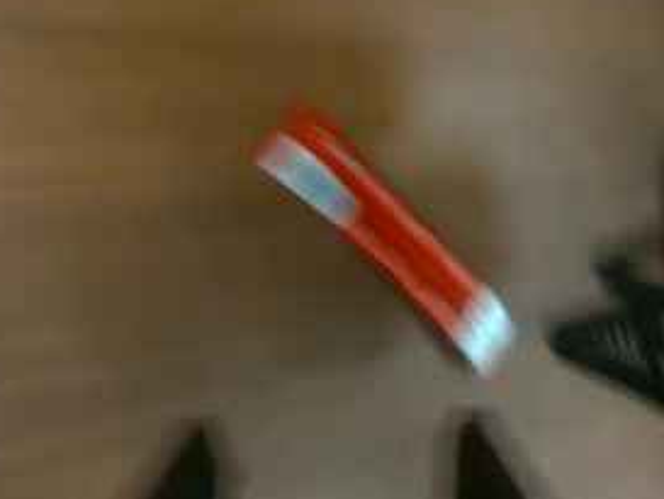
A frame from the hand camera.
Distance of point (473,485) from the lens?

0.076 m

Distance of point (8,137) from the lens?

0.258 m

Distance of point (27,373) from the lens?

0.272 m

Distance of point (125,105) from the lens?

0.277 m

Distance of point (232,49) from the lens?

0.294 m

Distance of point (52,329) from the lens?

0.274 m

